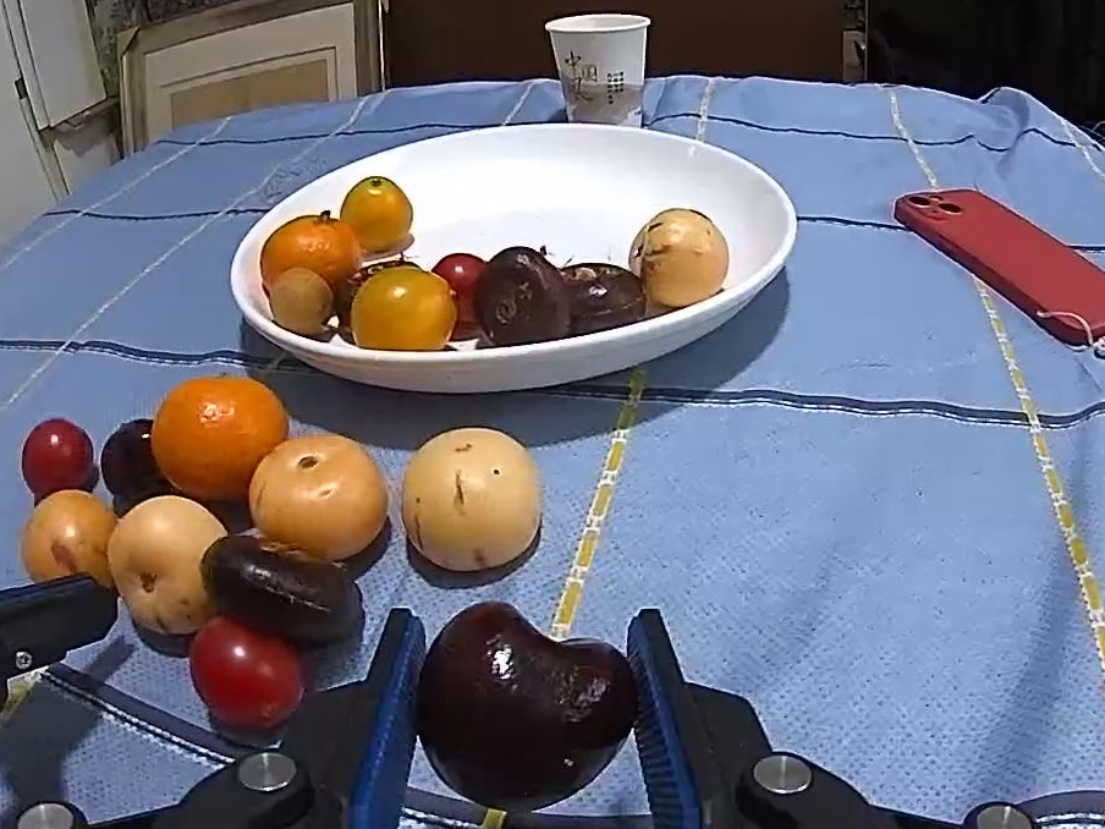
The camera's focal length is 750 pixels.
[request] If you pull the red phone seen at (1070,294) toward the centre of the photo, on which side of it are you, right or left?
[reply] left
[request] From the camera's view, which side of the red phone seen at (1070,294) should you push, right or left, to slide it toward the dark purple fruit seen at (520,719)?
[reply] right
